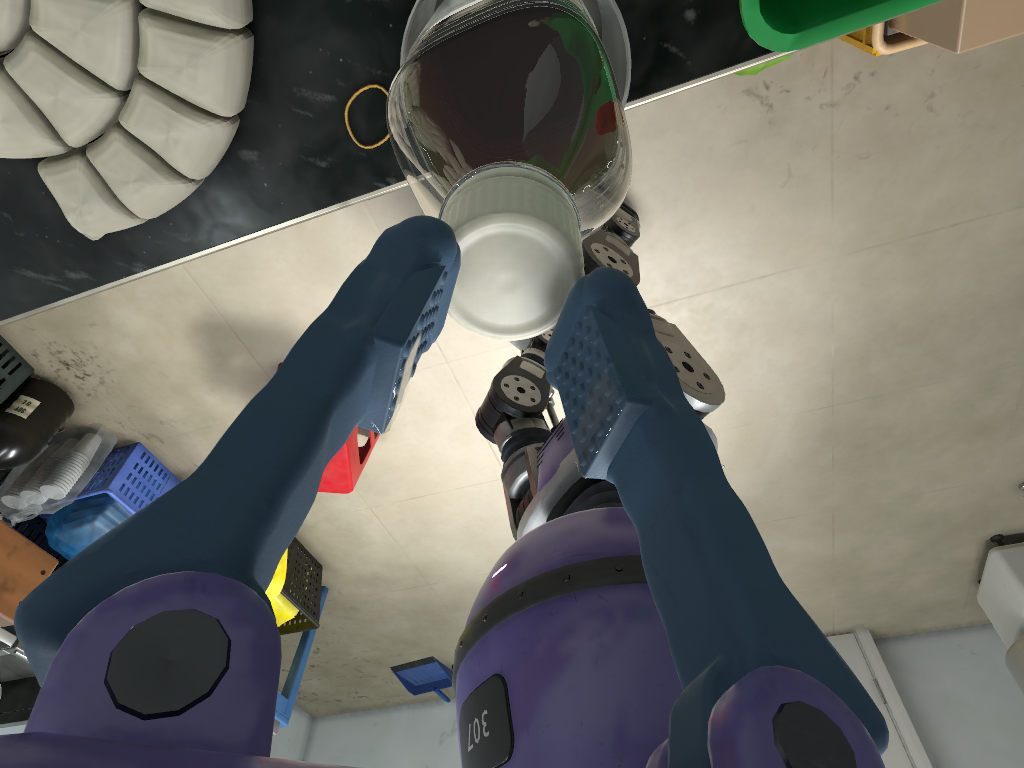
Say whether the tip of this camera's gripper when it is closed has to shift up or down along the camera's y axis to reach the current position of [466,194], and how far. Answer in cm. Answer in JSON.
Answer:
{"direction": "up", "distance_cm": 2.6}

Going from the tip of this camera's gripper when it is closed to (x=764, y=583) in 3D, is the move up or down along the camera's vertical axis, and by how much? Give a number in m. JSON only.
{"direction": "down", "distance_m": 0.046}

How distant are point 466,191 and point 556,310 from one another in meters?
0.035

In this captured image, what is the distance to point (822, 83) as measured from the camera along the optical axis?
3.900 ft

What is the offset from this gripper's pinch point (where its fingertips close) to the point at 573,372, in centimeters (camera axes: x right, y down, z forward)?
(1.4, 1.6, -0.8)

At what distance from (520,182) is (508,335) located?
0.036 m

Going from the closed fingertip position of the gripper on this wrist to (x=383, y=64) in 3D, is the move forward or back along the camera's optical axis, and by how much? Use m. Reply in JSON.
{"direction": "forward", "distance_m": 0.229}

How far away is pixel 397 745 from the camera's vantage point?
2.934 meters

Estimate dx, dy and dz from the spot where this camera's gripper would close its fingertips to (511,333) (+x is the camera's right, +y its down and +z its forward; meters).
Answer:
(0.001, 0.006, 0.014)

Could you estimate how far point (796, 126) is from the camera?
124.1 cm

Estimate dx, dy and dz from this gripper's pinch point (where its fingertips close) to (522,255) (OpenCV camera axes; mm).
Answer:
(4, -10, 0)

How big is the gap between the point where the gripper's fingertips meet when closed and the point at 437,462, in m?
1.808

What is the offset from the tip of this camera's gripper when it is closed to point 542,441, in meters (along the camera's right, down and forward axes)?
(0.060, 0.129, 1.018)

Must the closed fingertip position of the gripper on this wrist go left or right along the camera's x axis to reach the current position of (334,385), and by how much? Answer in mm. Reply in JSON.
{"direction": "left", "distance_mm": 24}

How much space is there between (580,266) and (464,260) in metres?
0.027

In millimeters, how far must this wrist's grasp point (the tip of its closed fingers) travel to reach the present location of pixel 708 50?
310

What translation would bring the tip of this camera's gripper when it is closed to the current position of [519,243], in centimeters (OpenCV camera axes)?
(0.3, -1.3, -0.1)

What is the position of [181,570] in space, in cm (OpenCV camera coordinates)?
(-3.3, 1.9, 6.1)

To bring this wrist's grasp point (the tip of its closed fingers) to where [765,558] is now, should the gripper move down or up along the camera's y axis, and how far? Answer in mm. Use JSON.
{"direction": "down", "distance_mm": 43}

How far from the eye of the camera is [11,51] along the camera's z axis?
0.362 m
